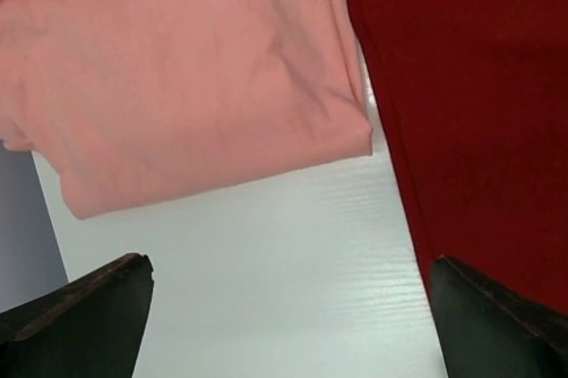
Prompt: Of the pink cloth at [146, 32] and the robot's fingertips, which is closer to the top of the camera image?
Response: The pink cloth at [146, 32] is nearer the top of the camera image than the robot's fingertips.

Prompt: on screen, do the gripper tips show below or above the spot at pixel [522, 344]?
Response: In the photo, the gripper tips are above the spot at pixel [522, 344].

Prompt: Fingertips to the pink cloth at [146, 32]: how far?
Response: The distance from the fingertips to the pink cloth at [146, 32] is 0.182 m.

